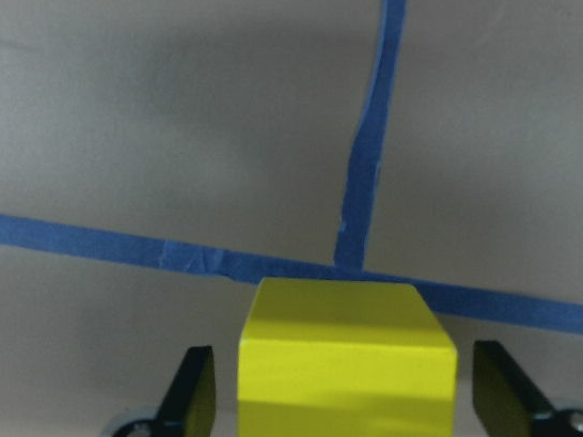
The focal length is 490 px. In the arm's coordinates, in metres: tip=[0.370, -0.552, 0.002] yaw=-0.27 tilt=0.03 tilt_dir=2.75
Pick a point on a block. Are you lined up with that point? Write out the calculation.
Block: at (344, 358)
Where the gripper would land: (340, 352)
Offset right in the image ≈ -0.001 m
Offset up in the image ≈ 0.020 m
Image right, in the arm's axes = (cos(yaw), sin(yaw)) = (cos(-0.27), sin(-0.27)) = (0.964, -0.267)
Image up, in the arm's axes = (-sin(yaw), cos(yaw)) = (0.267, 0.964)
Move = offset right * image right + offset up * image up = -0.001 * (0.964, -0.267) + 0.020 * (0.267, 0.964) = (0.004, 0.020) m
Target = tip + move = (0.370, -0.552) + (0.004, 0.020) = (0.374, -0.532) m
Length of the move = sqrt(0.004^2 + 0.020^2) = 0.02040 m
Lined up (within 0.02 m)? 0.02040 >= 0.02, so no
